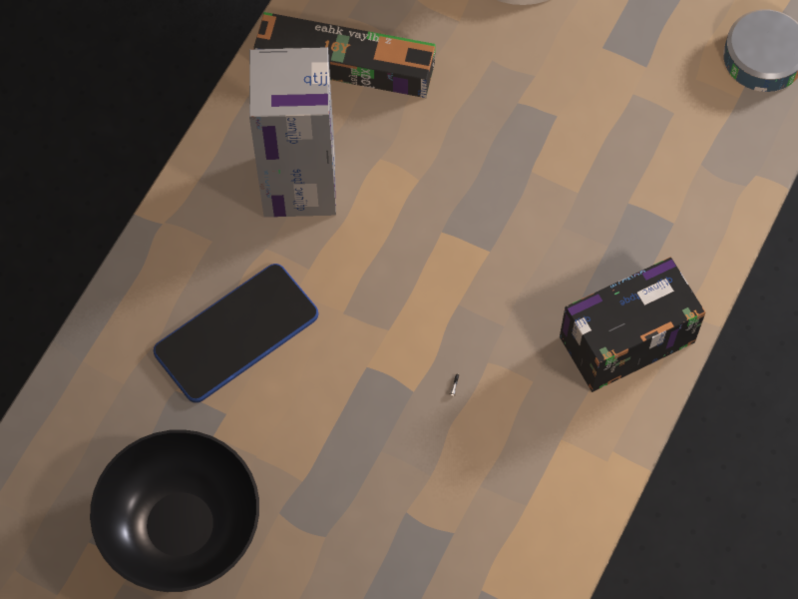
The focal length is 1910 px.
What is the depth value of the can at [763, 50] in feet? 7 ft.
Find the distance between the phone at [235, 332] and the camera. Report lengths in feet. 6 ft.
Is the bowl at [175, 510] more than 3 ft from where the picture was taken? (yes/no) Yes.
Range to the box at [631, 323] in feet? 6 ft.
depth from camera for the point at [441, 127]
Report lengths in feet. 7 ft.
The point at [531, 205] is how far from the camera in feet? 6 ft.
